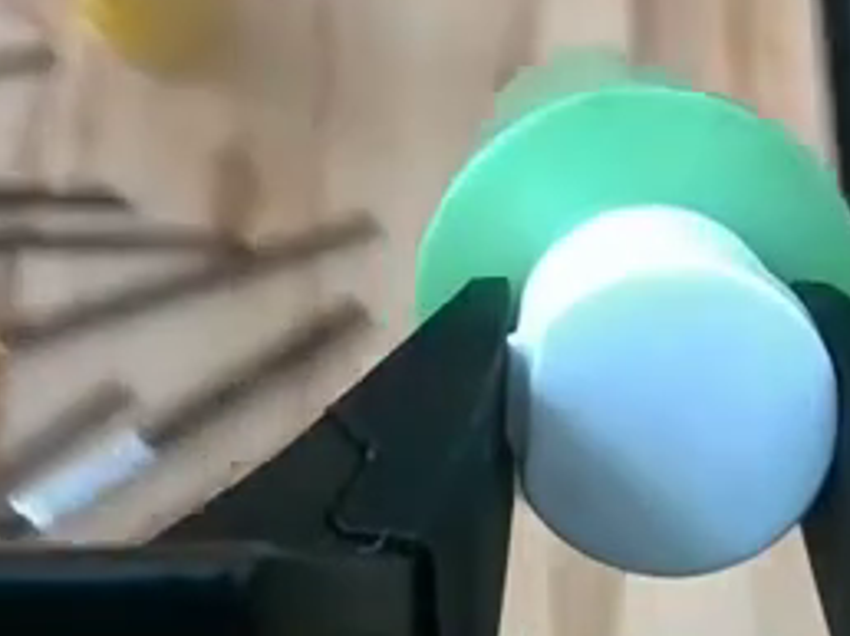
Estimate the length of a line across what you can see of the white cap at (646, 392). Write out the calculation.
Real size ≈ 2.7 cm
Opposite edges: (512, 392), (835, 392)
Size in pixels = 835 − 512 = 323 px
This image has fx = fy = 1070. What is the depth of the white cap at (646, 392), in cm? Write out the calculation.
Distance = focal length × real size ÷ size in pixels = 1070 × 2.7 ÷ 323 = 8.9 cm
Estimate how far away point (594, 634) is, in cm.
37.4
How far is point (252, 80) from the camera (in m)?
0.400
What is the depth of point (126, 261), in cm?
36.5
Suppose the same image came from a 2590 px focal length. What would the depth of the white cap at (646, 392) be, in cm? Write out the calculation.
Distance = focal length × real size ÷ size in pixels = 2590 × 2.7 ÷ 323 = 21.7 cm
